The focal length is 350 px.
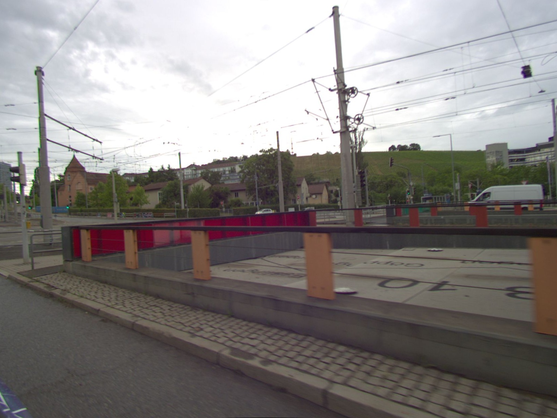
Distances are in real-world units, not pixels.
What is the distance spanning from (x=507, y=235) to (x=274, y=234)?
7.18 metres

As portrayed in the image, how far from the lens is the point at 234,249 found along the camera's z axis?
11171mm

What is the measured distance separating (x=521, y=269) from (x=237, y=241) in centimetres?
760

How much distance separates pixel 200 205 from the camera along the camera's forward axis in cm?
7099

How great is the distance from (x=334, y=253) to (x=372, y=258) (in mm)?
2352

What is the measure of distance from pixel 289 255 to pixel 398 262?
13.6 feet

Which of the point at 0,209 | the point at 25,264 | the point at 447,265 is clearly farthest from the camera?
the point at 0,209

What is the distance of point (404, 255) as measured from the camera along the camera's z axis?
8.99 m

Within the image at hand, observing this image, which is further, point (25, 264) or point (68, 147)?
point (68, 147)

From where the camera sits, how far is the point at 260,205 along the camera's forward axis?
75260 millimetres

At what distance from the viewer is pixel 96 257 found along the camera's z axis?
7795 millimetres

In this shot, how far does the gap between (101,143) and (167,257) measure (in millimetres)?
22094

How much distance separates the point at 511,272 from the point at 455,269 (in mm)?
896

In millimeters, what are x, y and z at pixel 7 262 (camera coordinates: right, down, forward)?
(-7950, 1526, 9904)

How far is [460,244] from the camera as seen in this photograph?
10.9m

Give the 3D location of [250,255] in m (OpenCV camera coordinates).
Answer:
(-0.94, 1.52, 11.74)

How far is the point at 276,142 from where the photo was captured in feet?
107

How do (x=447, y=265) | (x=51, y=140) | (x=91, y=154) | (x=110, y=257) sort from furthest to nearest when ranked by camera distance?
(x=91, y=154)
(x=51, y=140)
(x=110, y=257)
(x=447, y=265)

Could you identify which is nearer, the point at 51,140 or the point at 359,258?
the point at 359,258

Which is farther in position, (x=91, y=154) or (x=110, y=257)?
(x=91, y=154)

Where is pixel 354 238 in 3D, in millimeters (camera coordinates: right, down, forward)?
(2840, 1047, 13071)

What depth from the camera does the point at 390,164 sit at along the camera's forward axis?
124 feet

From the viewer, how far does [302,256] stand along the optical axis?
10.7 metres
